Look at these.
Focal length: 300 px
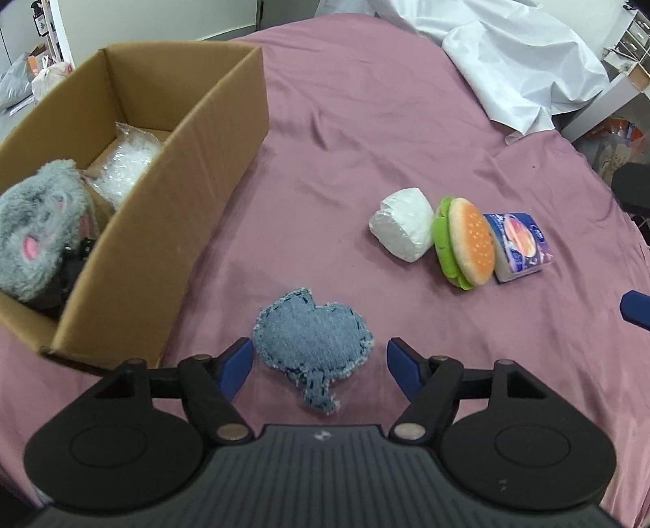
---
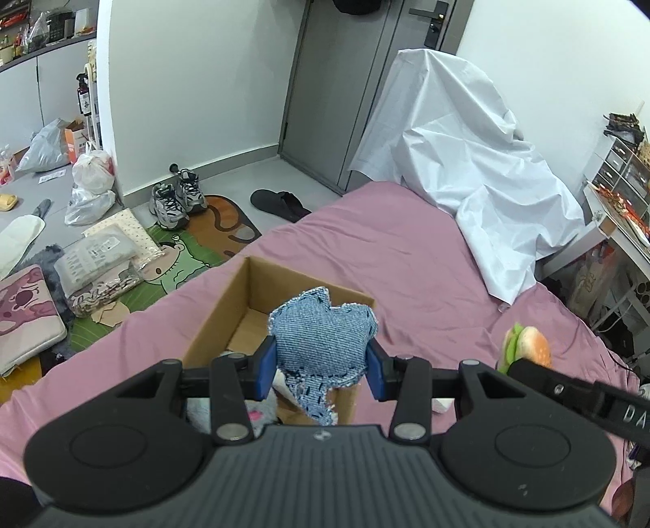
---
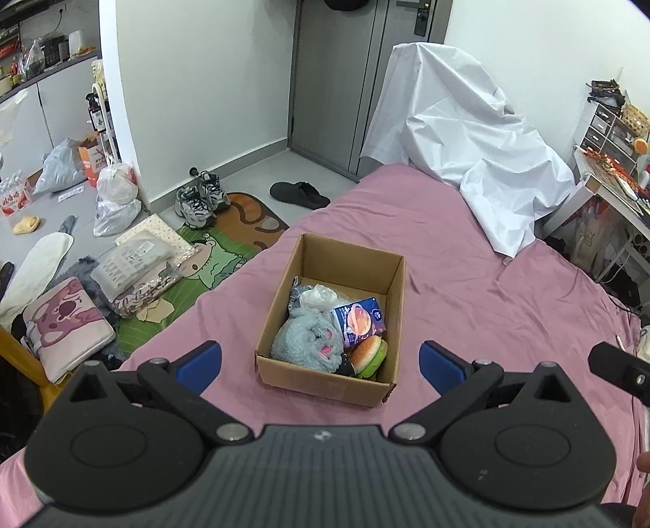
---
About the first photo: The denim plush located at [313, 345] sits 6.0 inches from the camera.
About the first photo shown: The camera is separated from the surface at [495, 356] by 6.9 inches.
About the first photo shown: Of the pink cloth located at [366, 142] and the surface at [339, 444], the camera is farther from the pink cloth located at [366, 142].
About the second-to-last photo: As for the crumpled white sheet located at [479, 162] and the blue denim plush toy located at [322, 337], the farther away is the crumpled white sheet.
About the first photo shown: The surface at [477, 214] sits 7.2 inches from the camera.
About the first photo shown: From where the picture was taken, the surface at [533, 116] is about 11.6 inches away.
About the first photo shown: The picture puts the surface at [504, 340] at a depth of 7.2 inches.
